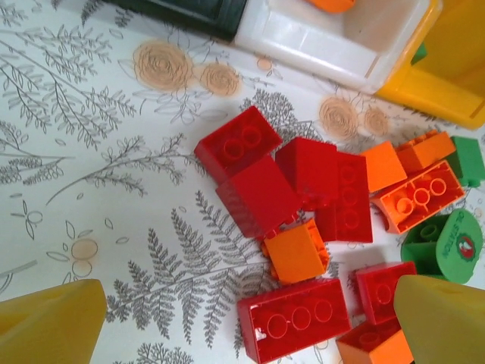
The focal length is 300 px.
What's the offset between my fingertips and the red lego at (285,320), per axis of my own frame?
To land the fingertips on the red lego at (285,320), translate the gripper 2.1 cm to the right, 7.2 cm down and 4.7 cm forward.
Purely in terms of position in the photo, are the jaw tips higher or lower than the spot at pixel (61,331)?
The jaw tips are higher in the photo.
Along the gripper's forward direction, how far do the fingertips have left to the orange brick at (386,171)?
Only counting the approach direction, the orange brick at (386,171) is forward of the fingertip plane by 13.4 cm.
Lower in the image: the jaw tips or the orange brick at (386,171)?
In the image, the jaw tips appear lower than the orange brick at (386,171).
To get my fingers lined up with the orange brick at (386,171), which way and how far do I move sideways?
The lateral shift required before the jaws line up with the orange brick at (386,171) is 10.5 cm to the right.
